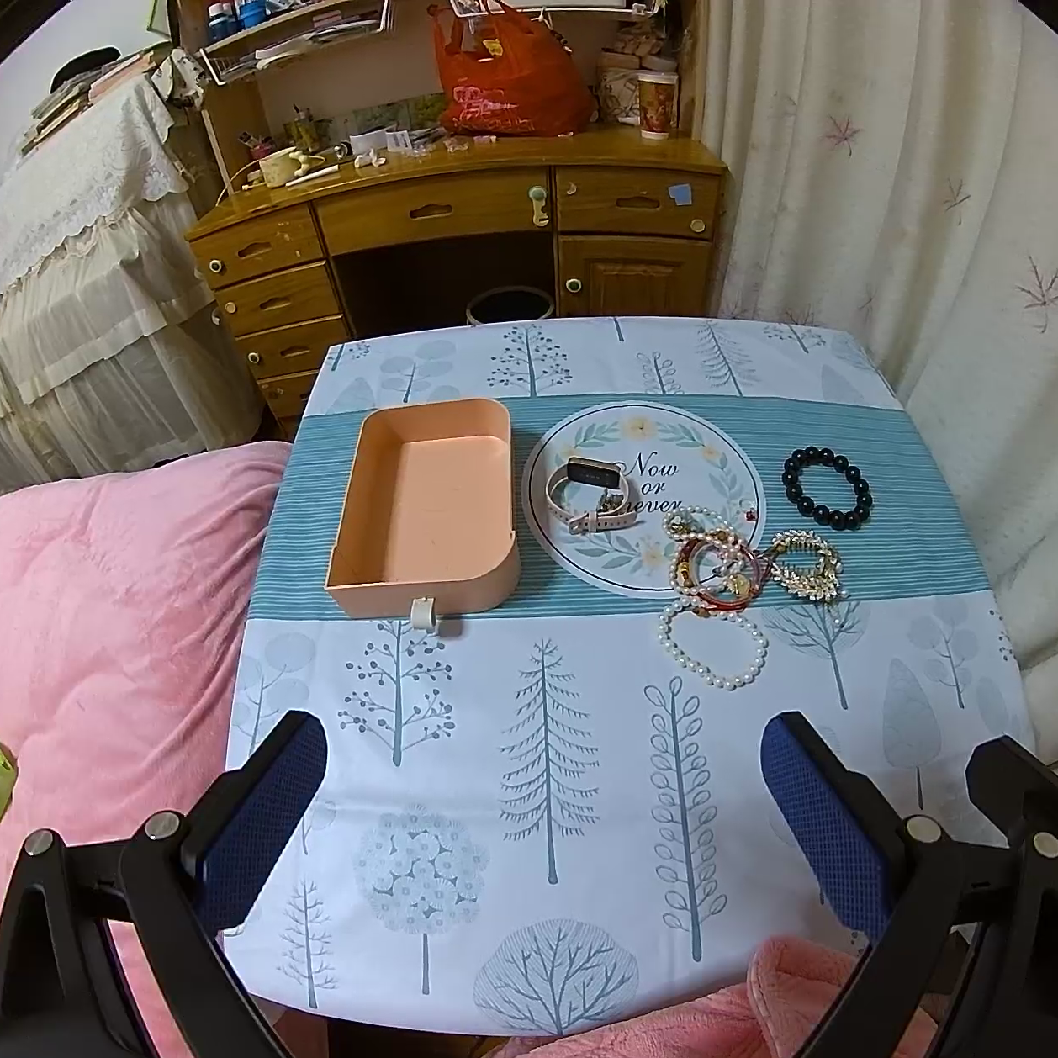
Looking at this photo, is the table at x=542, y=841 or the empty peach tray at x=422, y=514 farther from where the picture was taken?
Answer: The empty peach tray
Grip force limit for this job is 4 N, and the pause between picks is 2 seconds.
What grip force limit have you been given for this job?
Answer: The grip force limit is 4 N.
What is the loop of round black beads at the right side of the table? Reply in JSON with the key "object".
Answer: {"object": "bracelet"}
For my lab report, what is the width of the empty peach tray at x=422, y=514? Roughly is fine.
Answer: 14 cm
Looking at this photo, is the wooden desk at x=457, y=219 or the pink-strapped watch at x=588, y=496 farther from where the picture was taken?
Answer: The wooden desk
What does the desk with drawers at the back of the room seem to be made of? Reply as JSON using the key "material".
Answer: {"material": "wood"}
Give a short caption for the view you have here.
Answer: Jewelry and open box on table
